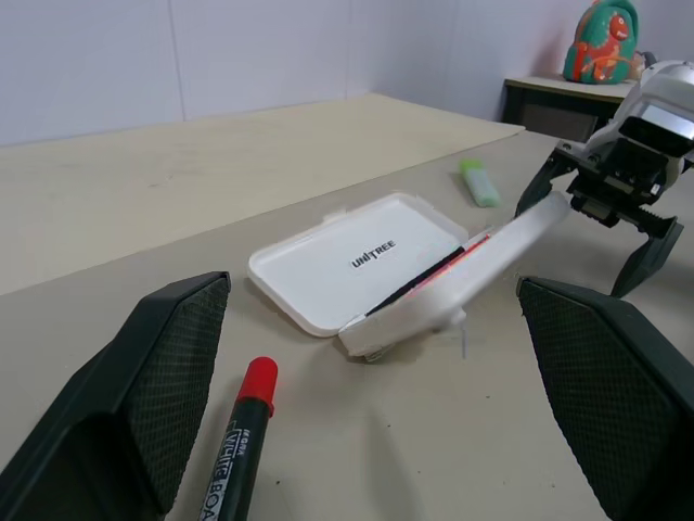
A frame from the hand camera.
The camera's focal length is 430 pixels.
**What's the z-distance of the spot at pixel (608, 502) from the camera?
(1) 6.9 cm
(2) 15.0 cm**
1

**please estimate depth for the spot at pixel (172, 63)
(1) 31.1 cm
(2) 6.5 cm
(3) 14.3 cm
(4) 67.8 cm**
4

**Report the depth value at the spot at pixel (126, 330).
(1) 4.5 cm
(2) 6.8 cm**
2

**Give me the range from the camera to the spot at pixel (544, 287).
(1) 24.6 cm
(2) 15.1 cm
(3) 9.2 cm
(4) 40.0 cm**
3

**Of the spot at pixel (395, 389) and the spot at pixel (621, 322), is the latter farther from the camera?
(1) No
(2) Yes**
1

